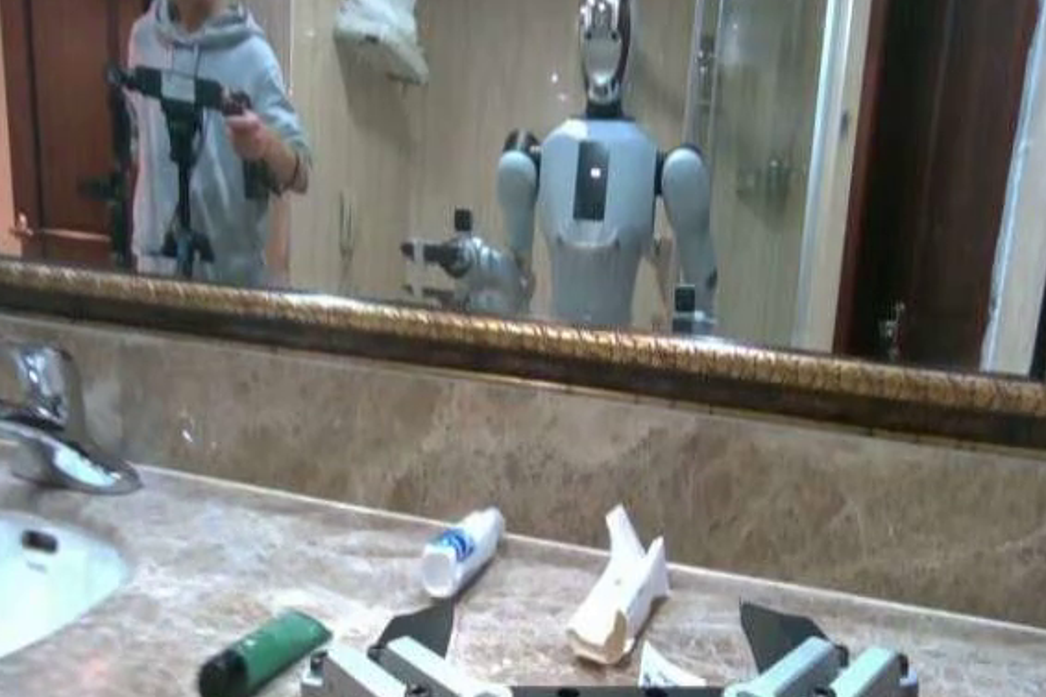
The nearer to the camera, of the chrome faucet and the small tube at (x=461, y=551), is the small tube.
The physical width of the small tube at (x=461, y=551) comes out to 44 mm.
